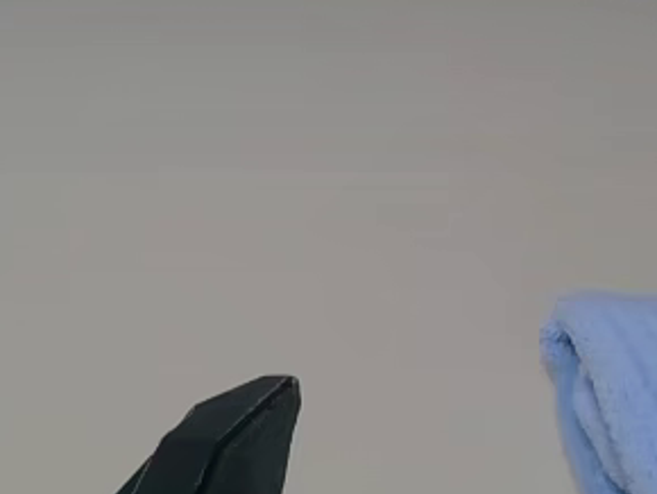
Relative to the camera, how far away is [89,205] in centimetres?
41.7

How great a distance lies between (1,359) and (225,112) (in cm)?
24.1

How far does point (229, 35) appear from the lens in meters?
0.646

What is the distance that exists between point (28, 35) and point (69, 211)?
0.306m

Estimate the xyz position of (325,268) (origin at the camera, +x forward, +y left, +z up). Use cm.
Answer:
(34.9, 0.1, -0.9)

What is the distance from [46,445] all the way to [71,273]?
0.353 ft

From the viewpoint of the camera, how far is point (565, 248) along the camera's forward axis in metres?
0.350

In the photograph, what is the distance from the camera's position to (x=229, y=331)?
0.312 metres

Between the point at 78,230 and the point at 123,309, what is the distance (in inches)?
3.01

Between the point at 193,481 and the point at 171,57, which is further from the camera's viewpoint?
the point at 171,57

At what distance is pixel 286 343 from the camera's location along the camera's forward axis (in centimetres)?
30.4

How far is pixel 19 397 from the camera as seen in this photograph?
0.941 ft

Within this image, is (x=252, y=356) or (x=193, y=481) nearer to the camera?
(x=193, y=481)

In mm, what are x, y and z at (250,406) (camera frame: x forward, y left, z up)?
(106, 9, -19)

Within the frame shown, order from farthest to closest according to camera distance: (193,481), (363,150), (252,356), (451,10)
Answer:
(451,10) → (363,150) → (252,356) → (193,481)

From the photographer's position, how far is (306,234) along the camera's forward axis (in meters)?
0.377

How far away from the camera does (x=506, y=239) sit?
362 millimetres

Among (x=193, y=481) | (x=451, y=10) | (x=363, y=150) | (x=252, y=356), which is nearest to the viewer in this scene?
(x=193, y=481)

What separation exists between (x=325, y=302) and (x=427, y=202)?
9.2 centimetres

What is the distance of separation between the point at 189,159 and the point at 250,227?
8.8cm

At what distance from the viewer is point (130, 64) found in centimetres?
60.0

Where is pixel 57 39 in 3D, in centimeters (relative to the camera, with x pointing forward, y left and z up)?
(65.8, 18.4, 14.1)

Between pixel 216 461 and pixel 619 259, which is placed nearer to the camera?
pixel 216 461
